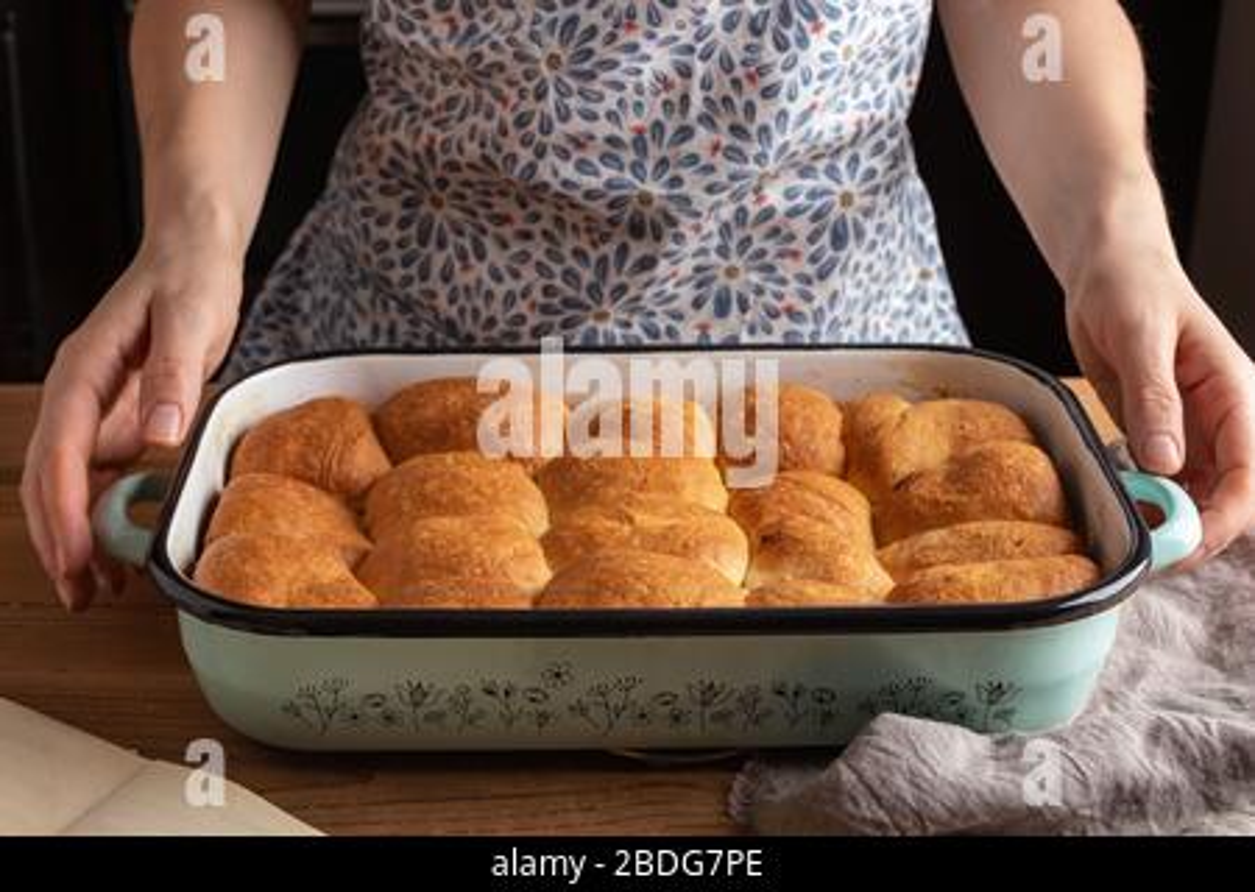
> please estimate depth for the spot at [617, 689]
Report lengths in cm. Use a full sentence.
As far as I can tell, the spot at [617, 689] is 96.8 centimeters from the camera.
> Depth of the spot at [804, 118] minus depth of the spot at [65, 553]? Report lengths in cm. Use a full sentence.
The spot at [804, 118] sits deeper in the scene than the spot at [65, 553], by 22.3 centimeters.
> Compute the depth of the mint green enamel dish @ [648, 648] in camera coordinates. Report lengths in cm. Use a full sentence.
The camera sees the mint green enamel dish @ [648, 648] at a depth of 95.4 centimeters.
